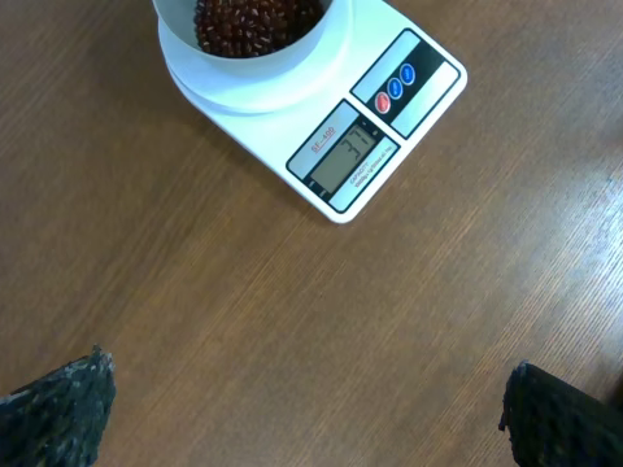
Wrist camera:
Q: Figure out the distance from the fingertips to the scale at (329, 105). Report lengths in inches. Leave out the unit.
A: 10
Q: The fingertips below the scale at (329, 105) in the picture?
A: yes
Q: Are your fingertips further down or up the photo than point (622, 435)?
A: up
